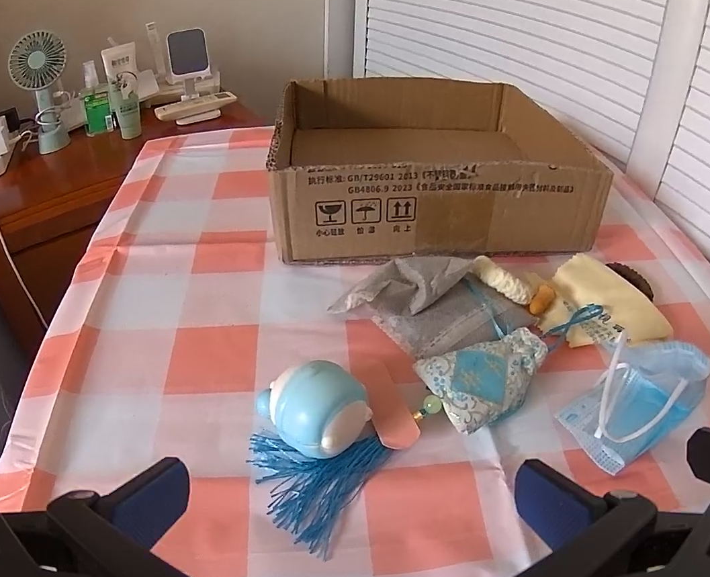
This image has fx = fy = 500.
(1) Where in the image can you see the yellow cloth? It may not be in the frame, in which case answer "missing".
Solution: (614,300)
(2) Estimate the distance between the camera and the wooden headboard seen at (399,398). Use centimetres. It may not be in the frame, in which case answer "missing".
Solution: missing
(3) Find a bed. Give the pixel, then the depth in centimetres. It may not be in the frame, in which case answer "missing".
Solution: missing
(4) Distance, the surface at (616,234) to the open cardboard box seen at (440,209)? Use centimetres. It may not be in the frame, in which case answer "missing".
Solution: Approx. 19.4 centimeters
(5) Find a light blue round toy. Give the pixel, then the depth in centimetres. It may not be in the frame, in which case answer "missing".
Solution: (316,408), 22.2 centimeters
